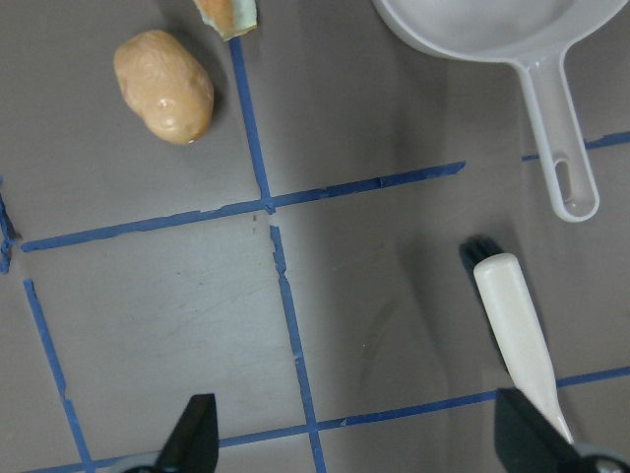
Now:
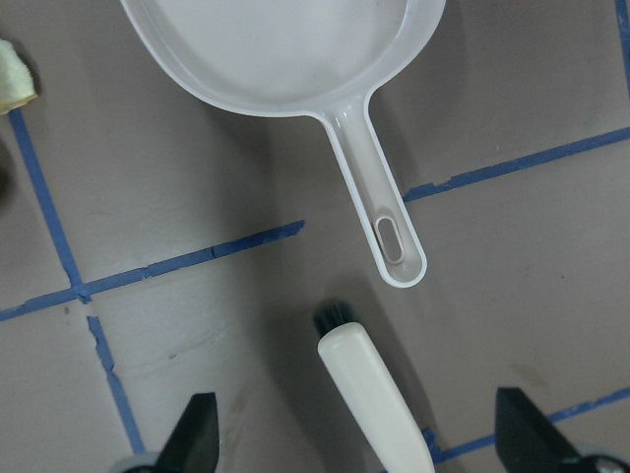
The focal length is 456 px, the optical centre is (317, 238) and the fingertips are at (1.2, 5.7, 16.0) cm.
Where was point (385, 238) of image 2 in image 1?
[560, 178]
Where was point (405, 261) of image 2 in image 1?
[574, 200]
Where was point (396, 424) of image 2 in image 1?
[530, 345]
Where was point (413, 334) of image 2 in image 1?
[545, 275]
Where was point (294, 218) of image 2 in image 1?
[458, 158]
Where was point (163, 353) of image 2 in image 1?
[327, 264]
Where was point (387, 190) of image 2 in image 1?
[568, 136]
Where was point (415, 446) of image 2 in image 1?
[543, 367]
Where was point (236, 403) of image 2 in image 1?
[382, 314]
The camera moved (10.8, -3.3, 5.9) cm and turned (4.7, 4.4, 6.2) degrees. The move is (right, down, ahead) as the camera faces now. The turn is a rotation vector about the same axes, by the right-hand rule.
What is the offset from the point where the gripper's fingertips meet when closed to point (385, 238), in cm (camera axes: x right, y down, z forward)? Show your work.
In image 1: (560, 178)
Lens distortion: small
Without the rotation = (560, 178) rotated by (-4.7, -4.4, -6.2) degrees = (509, 194)
Disparity in x = 509 - 385 = 124 px
Pixels from centre = 509 - 317 = 192 px
Depth = (focal length * move right - pixels from centre * move ahead) / disparity = (456 * 10.8 - 192 * 5.9) / 124 = (4924.8 - 1132.8) / 124 = 3792 / 124 = 30.6 cm
Right of the camera = (x - centre x) * depth / focal length = (385 - 317) * 30.6 / 456 = 4.6 cm
Down from the camera = (y - centre y) * depth / focal length = (238 - 238) * 30.6 / 456 = 0.0 cm
Offset = (right, down, depth) - fingertips = (4.6, 0.0, 30.6) - (1.2, 5.7, 16.0) = (3.4, -5.7, 14.6) cm
Would closing now pinch that exact spot? no
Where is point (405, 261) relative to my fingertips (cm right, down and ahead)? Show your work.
In image 1: (574, 200)
Lens distortion: small
Without the rotation = (574, 200) rotated by (-4.7, -4.4, -6.2) degrees = (525, 214)
Disparity in x = 525 - 405 = 120 px
Pixels from centre = 525 - 317 = 208 px
Depth = (focal length * move right - pixels from centre * move ahead) / disparity = (456 * 10.8 - 208 * 5.9) / 120 = (4924.8 - 1227.2) / 120 = 3697.6 / 120 = 30.8 cm
Right of the camera = (x - centre x) * depth / focal length = (405 - 317) * 30.8 / 456 = 5.9 cm
Down from the camera = (y - centre y) * depth / focal length = (261 - 238) * 30.8 / 456 = 1.6 cm
Offset = (right, down, depth) - fingertips = (5.9, 1.6, 30.8) - (1.2, 5.7, 16.0) = (4.7, -4.1, 14.8) cm
Would closing now pinch that exact spot? no
